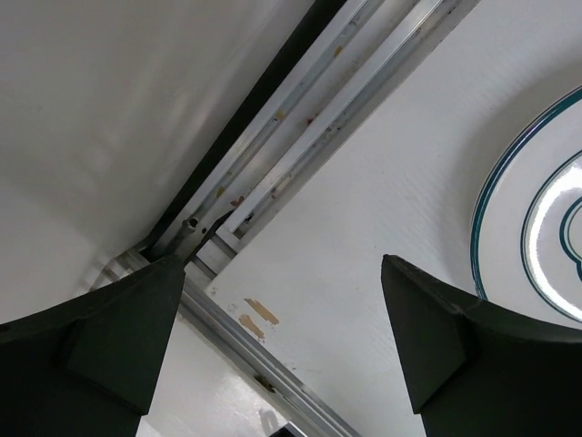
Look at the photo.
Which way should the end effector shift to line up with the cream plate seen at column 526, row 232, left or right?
right

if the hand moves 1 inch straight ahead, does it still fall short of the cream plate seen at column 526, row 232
yep

